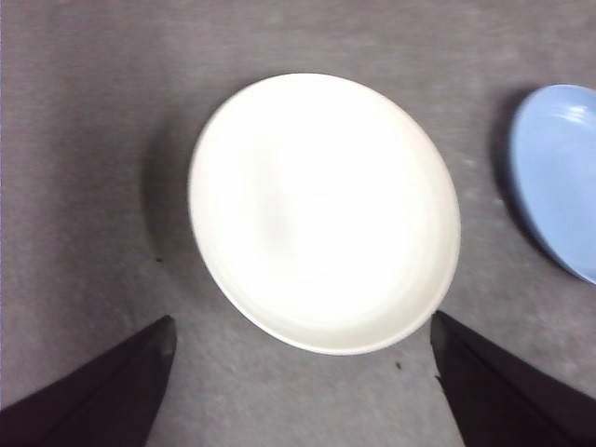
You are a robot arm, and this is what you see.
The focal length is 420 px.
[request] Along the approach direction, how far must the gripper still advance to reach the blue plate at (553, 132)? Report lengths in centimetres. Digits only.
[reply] 32.0
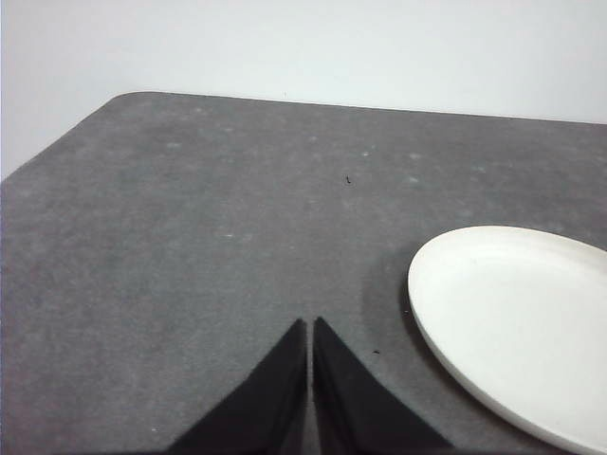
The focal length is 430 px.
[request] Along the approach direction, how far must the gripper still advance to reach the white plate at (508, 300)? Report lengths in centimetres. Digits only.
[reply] 17.8
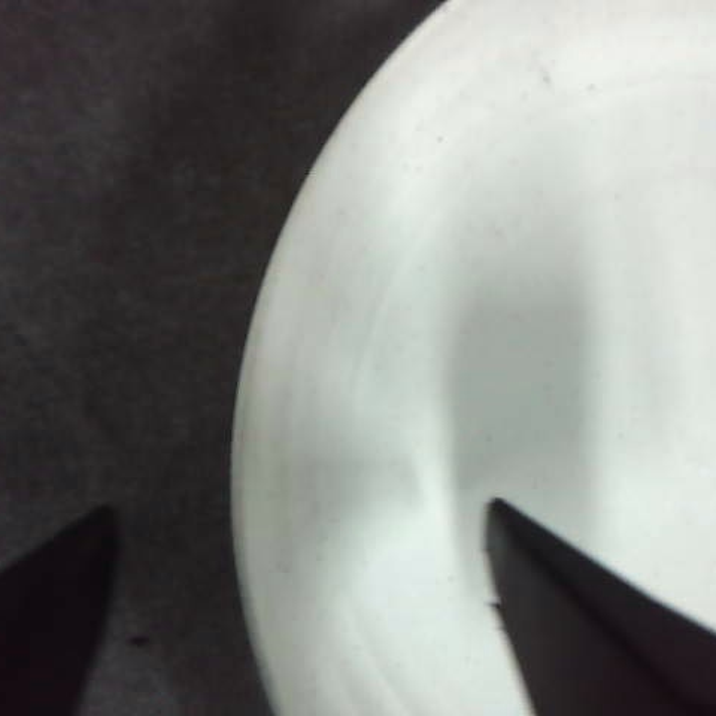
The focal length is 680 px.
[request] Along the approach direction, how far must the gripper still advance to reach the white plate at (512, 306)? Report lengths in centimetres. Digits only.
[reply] 2.7
